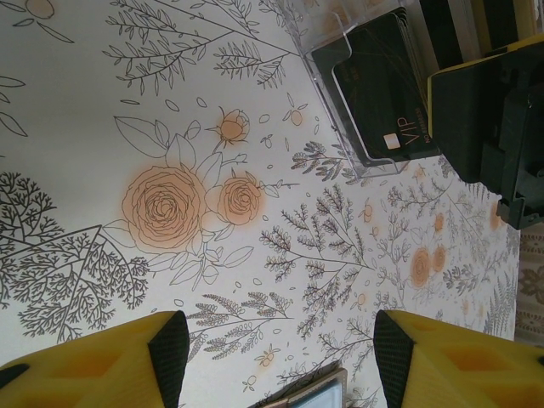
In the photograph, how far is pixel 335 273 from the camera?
237 mm

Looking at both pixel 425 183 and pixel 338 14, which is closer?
pixel 338 14

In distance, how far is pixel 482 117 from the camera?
0.142 metres

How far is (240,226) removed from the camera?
0.182m

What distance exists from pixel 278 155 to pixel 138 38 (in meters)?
0.092

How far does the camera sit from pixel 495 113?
141 millimetres

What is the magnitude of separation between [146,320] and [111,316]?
0.071 metres

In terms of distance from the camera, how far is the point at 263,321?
0.642 ft

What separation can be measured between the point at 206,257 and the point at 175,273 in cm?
1.7

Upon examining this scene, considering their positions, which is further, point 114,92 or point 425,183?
point 425,183

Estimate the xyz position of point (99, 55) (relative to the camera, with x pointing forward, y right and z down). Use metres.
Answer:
(0.133, -0.072, -0.061)

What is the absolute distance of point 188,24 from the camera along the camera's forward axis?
0.157 m

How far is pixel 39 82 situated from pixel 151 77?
0.043m

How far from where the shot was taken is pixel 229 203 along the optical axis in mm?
177

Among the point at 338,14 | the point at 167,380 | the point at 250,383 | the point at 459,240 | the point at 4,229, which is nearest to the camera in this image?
the point at 167,380

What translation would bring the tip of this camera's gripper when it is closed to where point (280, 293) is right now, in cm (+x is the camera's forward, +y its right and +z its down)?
(11.0, 0.2, 2.1)

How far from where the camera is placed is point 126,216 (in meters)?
0.143

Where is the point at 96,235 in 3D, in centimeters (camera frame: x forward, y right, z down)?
(13.6, -7.4, 1.3)

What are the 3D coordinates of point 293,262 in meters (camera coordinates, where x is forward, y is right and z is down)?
(0.209, 0.012, 0.036)

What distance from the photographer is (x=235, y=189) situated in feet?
0.587

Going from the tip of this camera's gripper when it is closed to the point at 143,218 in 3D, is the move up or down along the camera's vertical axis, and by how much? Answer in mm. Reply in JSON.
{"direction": "up", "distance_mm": 28}

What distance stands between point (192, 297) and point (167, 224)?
3.9 cm

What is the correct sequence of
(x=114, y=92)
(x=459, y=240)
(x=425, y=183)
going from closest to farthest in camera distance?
(x=114, y=92)
(x=425, y=183)
(x=459, y=240)

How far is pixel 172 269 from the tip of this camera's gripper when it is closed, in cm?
8.2

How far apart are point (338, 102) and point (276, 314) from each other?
0.454ft

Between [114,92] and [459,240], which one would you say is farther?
[459,240]

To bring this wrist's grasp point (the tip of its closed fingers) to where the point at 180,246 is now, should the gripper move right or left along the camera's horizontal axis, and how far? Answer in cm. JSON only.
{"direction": "left", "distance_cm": 4.7}
